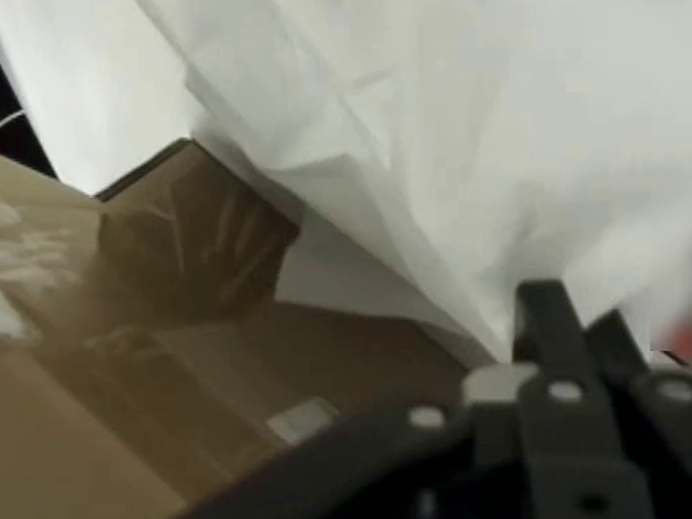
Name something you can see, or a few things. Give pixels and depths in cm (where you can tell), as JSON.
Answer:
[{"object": "crumpled white napkin", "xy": [466, 15]}, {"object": "carton", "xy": [31, 479], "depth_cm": 16.4}]

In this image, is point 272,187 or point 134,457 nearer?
point 134,457

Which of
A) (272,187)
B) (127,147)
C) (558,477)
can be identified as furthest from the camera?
(127,147)

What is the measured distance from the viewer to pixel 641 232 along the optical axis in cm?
16.6

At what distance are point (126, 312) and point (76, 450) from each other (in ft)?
0.211

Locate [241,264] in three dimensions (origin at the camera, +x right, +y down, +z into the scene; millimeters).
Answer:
(-32, 2, 304)

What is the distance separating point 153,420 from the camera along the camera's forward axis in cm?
19.3

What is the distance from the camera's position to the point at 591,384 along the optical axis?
0.426 feet

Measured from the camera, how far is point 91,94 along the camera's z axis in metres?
0.358

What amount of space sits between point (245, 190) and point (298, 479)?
0.723ft

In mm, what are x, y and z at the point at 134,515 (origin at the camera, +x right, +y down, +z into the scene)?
(-35, 42, 167)

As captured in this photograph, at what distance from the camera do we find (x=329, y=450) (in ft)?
0.373

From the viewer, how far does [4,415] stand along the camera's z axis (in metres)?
0.171

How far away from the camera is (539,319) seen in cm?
15.2

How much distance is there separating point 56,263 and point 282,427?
0.064m

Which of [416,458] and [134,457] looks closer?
[416,458]

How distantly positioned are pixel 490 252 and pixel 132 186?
172mm

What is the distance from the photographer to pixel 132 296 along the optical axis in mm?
244
